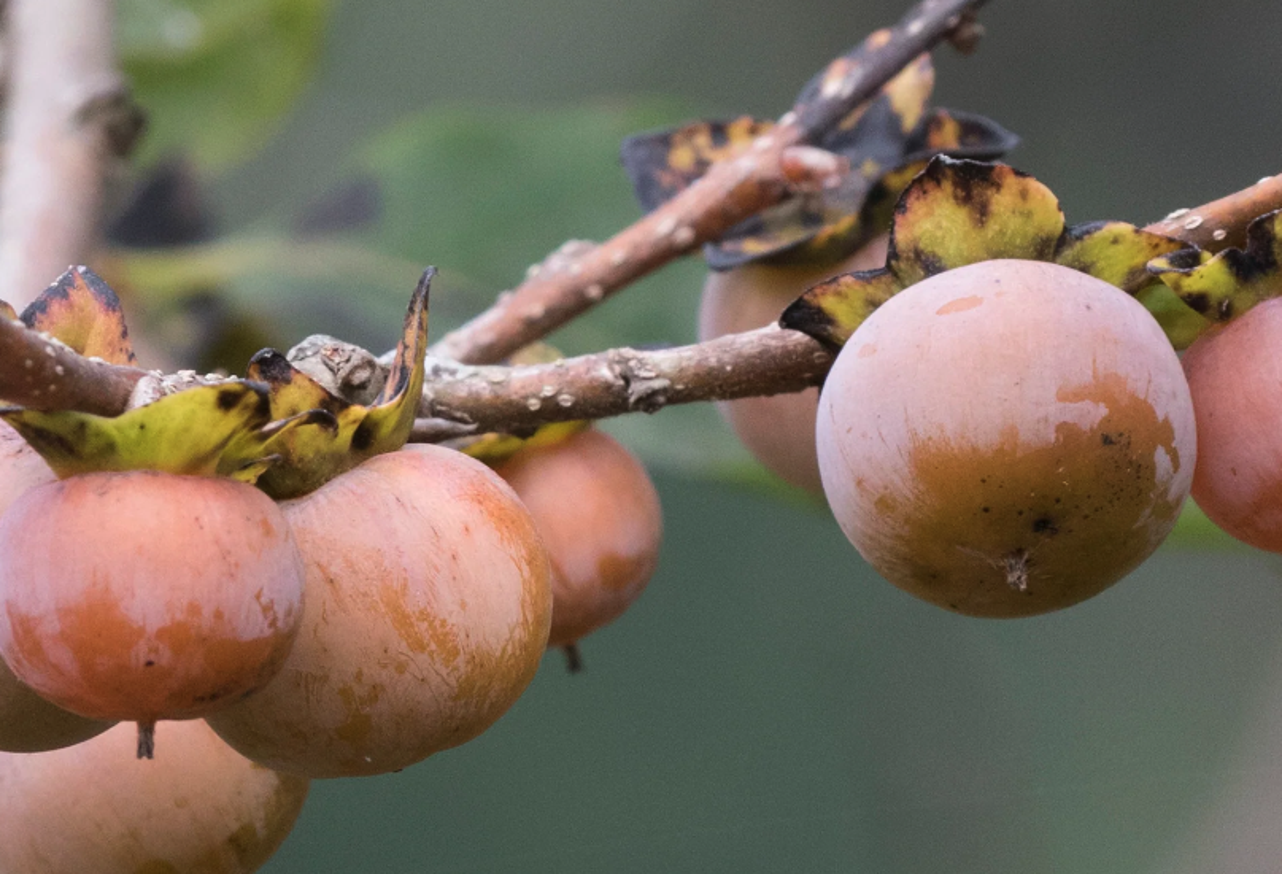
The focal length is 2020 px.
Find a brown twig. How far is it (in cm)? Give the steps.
Position in the image: (623, 380)
Opposite edges: (420, 409), (830, 358)
Apparent size = √((830 − 420)² + (409 − 358)²) = 413 px
True size ≈ 4.2 cm
Distance from the camera = focal length × true size / apparent size = 2020 × 4.2 / 413 = 20.5 cm
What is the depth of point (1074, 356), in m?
0.178
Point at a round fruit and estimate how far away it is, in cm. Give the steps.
Position in the image: (1007, 439)
Opposite edges: (820, 461), (1192, 413)
Apparent size = √((1192 − 820)² + (461 − 413)²) = 375 px
True size ≈ 3.4 cm
Distance from the camera = focal length × true size / apparent size = 2020 × 3.4 / 375 = 18.3 cm
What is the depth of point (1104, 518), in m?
0.180
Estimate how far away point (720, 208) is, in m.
0.257
